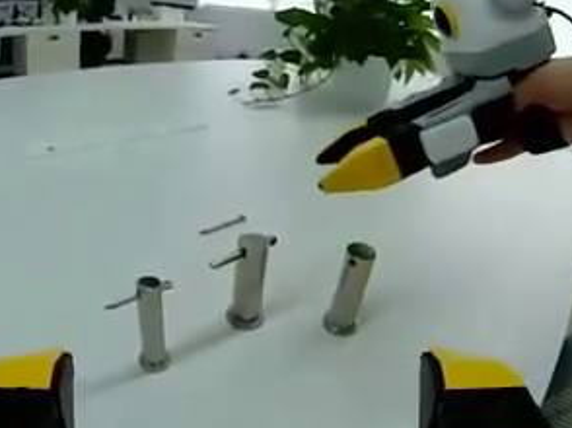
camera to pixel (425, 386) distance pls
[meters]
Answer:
Maybe 0.101 meters.
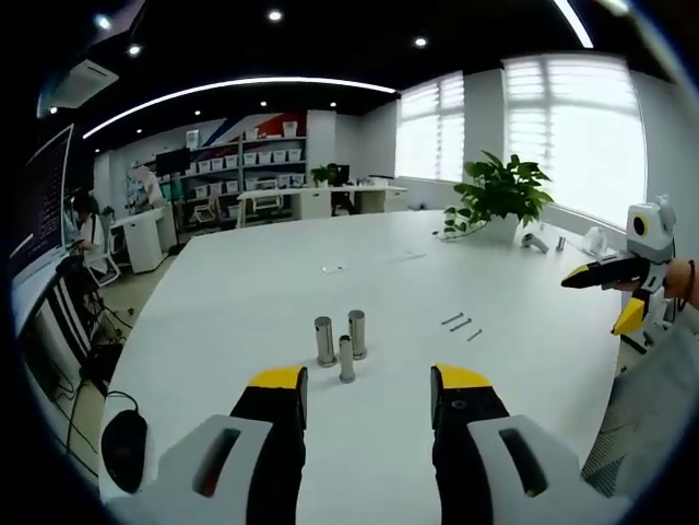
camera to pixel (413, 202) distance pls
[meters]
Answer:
Maybe 3.809 meters.
